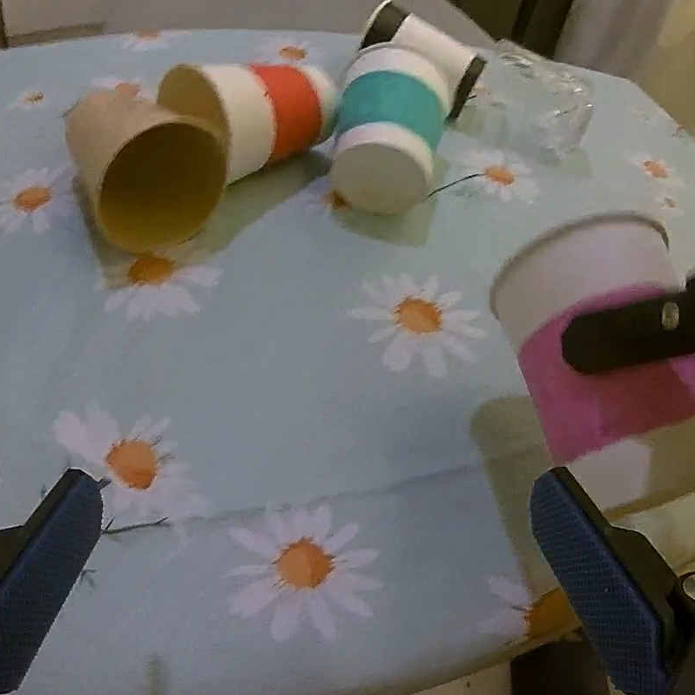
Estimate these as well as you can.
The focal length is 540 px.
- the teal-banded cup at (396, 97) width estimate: 6 cm
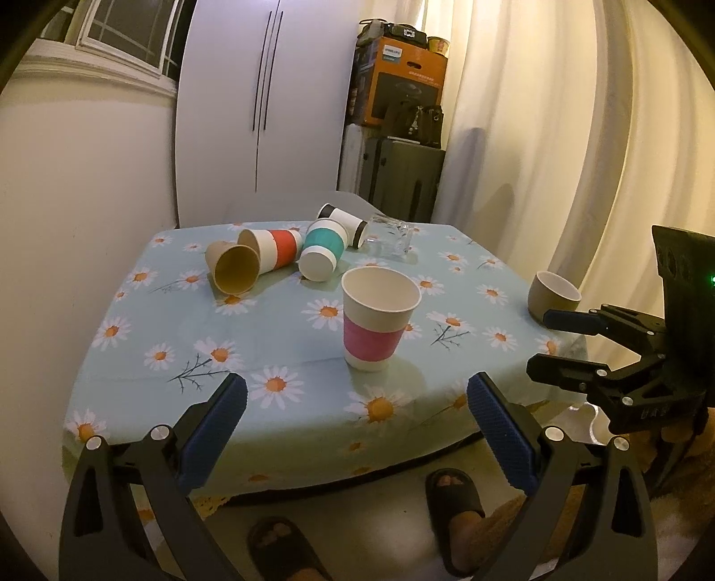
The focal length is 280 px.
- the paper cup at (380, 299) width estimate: 6 cm
